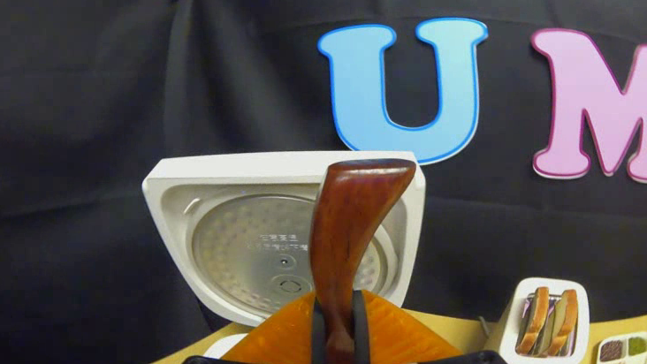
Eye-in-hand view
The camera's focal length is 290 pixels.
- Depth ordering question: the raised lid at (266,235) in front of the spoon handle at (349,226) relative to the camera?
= No.
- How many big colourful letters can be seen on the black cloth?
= Two.
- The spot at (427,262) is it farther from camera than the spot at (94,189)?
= No.
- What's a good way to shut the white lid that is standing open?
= Swing it down gently by its top edge.
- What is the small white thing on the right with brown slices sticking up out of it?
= It looks like a toaster with slices of bread in it.
